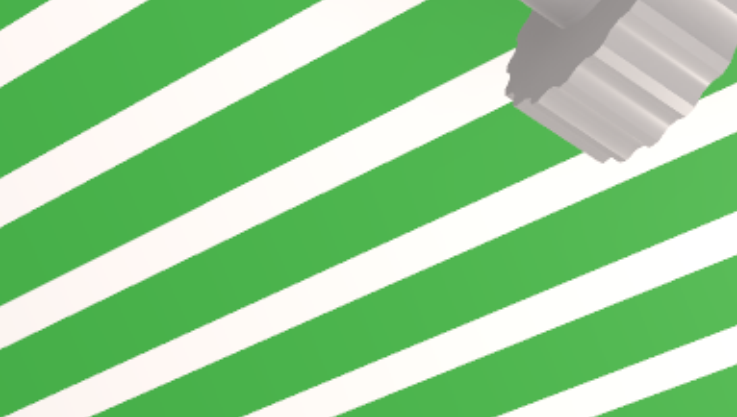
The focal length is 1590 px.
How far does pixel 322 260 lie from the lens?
0.264 metres

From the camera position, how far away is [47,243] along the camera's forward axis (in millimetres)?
272

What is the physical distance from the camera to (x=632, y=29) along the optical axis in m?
0.181

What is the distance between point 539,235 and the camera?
0.825 feet

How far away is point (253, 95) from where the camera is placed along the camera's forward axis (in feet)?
0.800

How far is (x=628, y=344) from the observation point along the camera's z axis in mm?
264

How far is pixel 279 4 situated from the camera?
0.761 ft

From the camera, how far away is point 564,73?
0.187 metres

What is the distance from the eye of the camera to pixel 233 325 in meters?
0.277
